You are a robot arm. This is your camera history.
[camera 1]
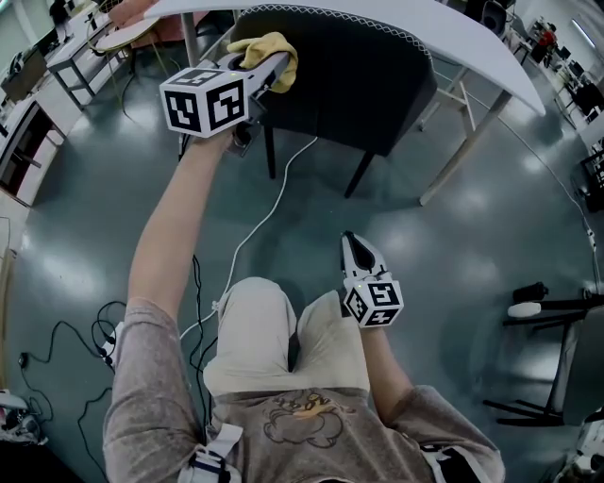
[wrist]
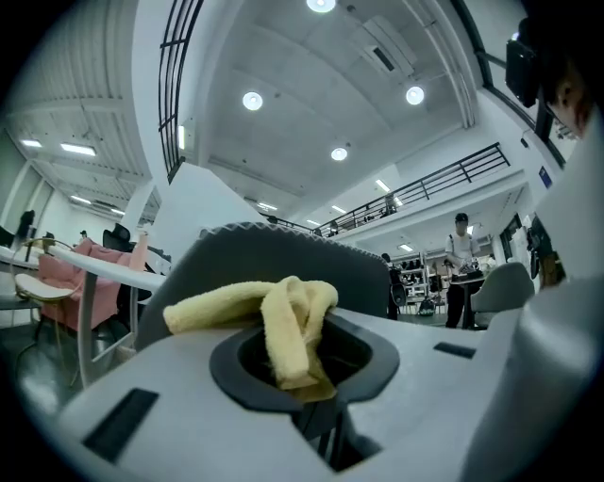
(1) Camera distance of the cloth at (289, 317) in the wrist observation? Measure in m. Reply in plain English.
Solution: The cloth at (289, 317) in the wrist observation is at a depth of 0.08 m.
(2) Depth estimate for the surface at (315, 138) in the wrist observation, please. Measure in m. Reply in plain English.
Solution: Measured from the camera, the surface at (315, 138) in the wrist observation is 5.01 m away.
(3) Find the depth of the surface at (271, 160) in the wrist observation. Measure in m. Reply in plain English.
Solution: The surface at (271, 160) in the wrist observation is at a depth of 6.12 m.
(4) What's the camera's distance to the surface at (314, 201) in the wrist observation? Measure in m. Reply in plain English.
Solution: Measured from the camera, the surface at (314, 201) in the wrist observation is 8.29 m away.
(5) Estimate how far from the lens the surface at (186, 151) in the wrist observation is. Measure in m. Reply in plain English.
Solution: The camera depth at the surface at (186, 151) in the wrist observation is 4.65 m.
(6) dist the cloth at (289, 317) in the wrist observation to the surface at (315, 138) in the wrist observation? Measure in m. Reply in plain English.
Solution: The cloth at (289, 317) in the wrist observation and the surface at (315, 138) in the wrist observation sit about 6.42 m from each other.
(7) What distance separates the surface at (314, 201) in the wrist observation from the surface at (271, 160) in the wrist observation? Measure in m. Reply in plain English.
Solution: Measured in 3D, the distance from the surface at (314, 201) in the wrist observation to the surface at (271, 160) in the wrist observation is 3.43 m.
